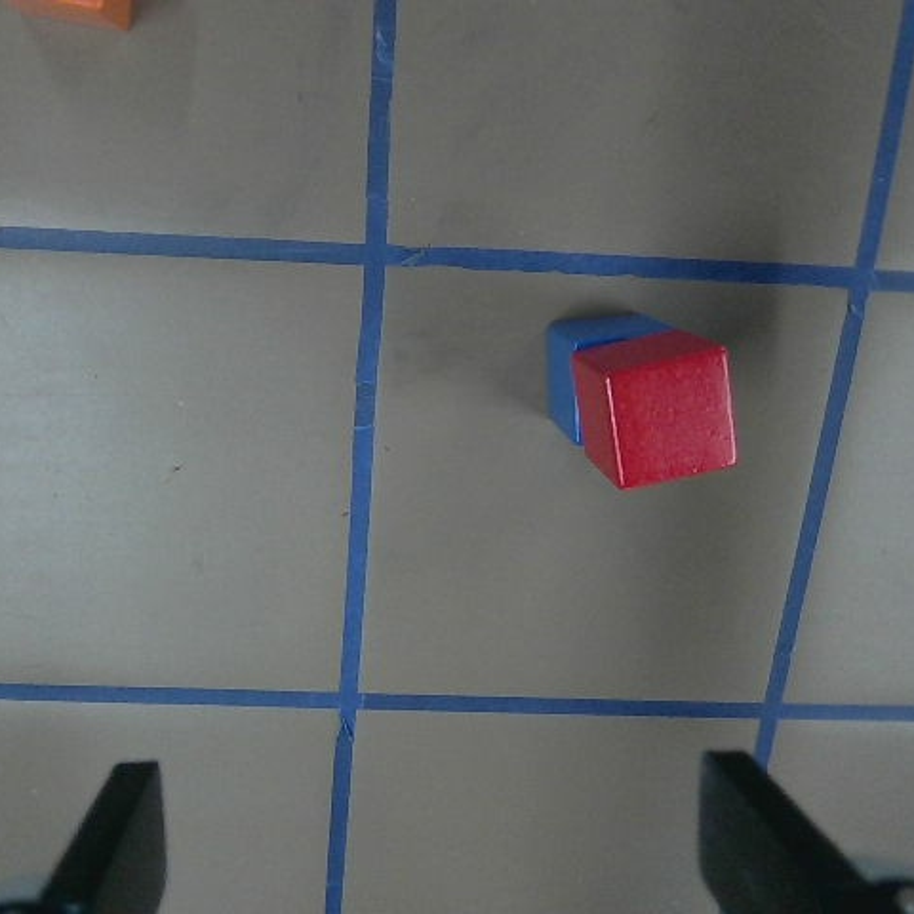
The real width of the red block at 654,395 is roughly 6.0cm.
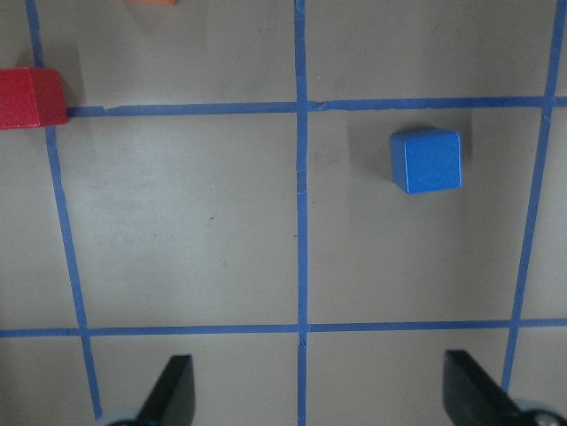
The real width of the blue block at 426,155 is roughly 6.3cm.
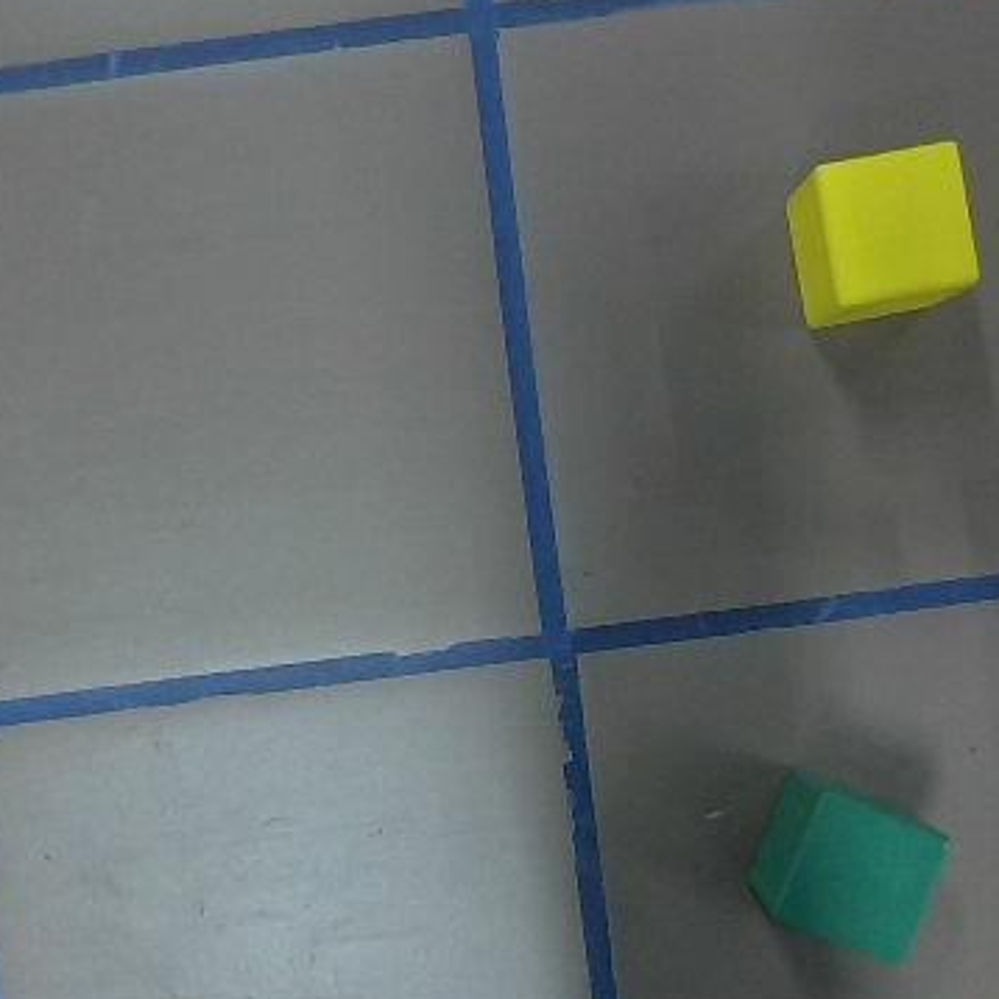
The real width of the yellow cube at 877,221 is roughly 6.2cm.
